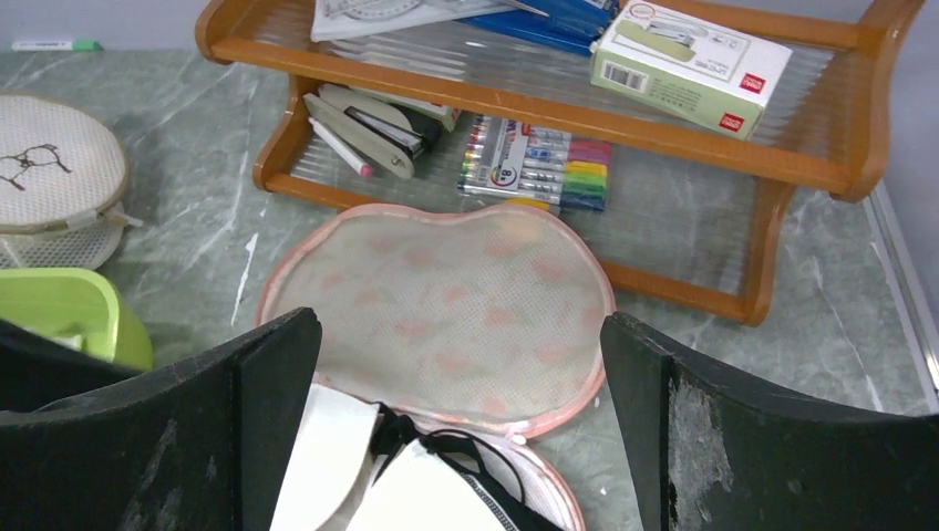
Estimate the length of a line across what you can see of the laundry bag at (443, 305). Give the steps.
True size: about 30.7 cm
Edge pixels: (316, 230), (595, 394)
Apparent size = sqrt((595 - 316)^2 + (394 - 230)^2) = 324 px
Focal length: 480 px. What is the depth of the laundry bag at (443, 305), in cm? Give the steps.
Distance from the camera = focal length * true size / apparent size = 480 * 30.7 / 324 = 45.5 cm
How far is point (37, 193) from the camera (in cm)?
43.2
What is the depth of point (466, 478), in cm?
35.3
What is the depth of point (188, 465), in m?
0.082
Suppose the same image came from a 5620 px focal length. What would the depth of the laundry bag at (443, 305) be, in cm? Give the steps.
Distance from the camera = focal length * true size / apparent size = 5620 * 30.7 / 324 = 532.5 cm
